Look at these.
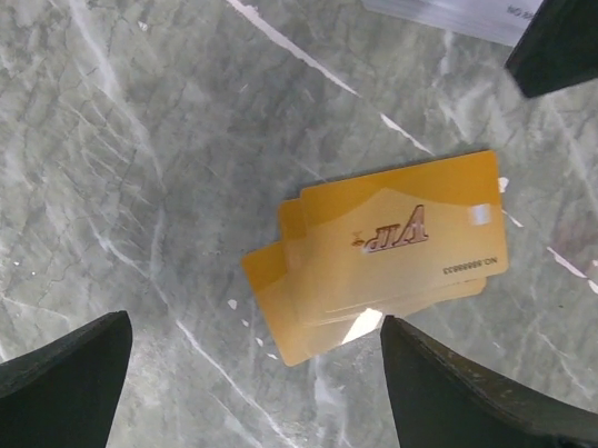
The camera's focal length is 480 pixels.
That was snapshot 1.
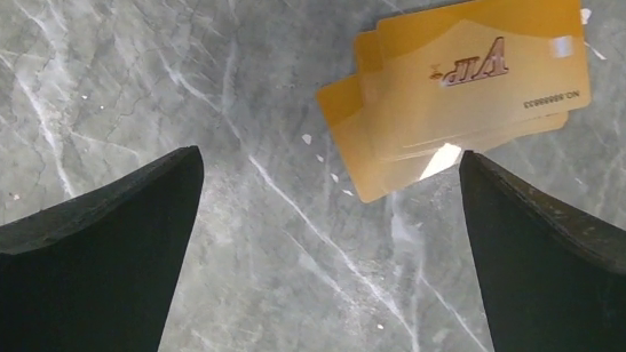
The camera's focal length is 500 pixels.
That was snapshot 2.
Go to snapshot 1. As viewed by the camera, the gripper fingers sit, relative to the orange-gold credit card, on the left.
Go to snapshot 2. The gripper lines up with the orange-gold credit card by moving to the right.
